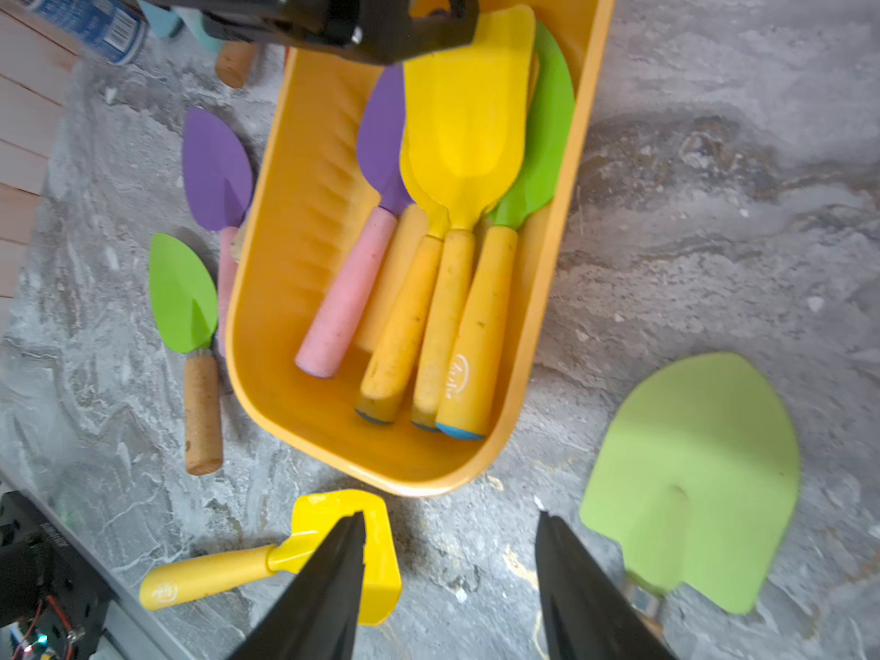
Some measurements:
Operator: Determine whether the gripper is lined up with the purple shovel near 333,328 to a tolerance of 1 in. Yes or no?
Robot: no
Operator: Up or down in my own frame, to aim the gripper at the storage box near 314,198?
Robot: up
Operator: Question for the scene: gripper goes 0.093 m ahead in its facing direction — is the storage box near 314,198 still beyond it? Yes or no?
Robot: yes
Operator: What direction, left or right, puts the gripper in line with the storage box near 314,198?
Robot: left
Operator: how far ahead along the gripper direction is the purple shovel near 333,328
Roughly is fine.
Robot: around 13 cm
